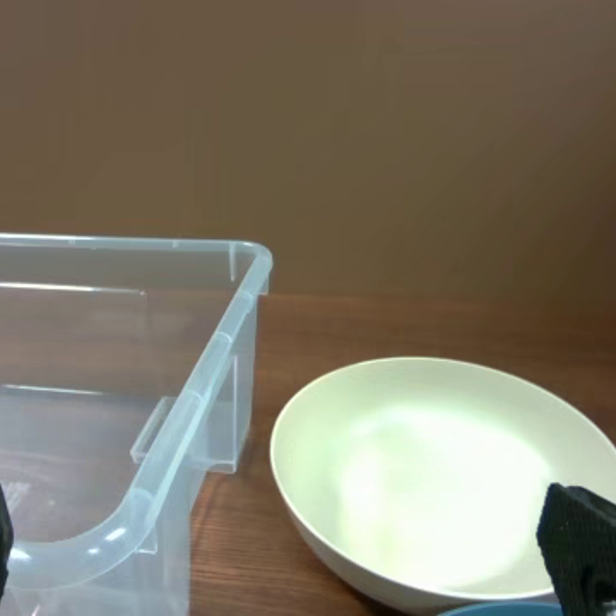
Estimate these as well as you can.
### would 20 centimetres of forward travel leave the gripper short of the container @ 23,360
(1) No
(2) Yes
2

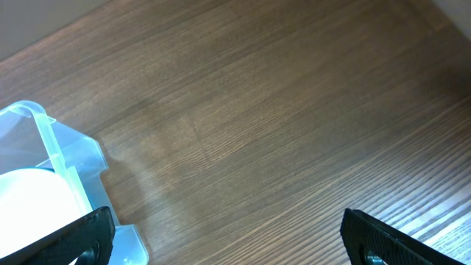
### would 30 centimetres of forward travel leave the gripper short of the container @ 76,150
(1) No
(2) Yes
1

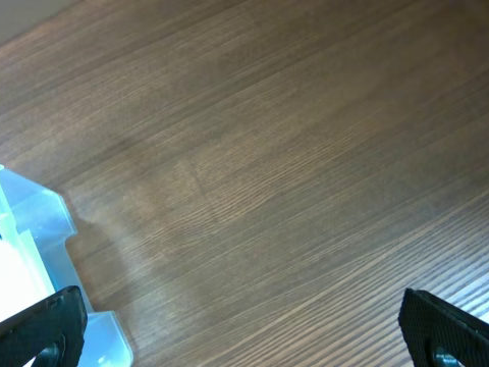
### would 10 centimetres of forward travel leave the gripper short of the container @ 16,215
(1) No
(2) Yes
2

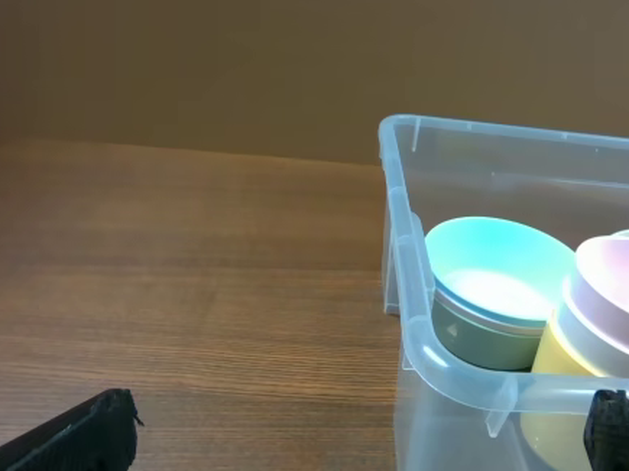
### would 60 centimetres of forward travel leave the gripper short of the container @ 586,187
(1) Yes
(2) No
2

